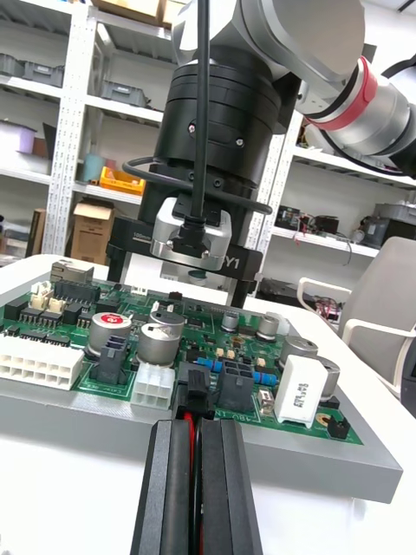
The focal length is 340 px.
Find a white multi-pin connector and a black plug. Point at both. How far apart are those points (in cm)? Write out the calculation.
White multi-pin connector: at (39, 364), depth ≈ 12.7 cm
Black plug: at (197, 395), depth ≈ 12.1 cm
Gap in the image plane ≈ 6.0 cm
Depth gap = 12.7 - 12.1 = 0.6 cm
Straight-line distance = √(gap in the image plane² + depth gap²) = √(6.0² + 0.6²) = 6.0 cm
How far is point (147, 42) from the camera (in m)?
2.273
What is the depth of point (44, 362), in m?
0.127
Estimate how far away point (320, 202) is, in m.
2.817
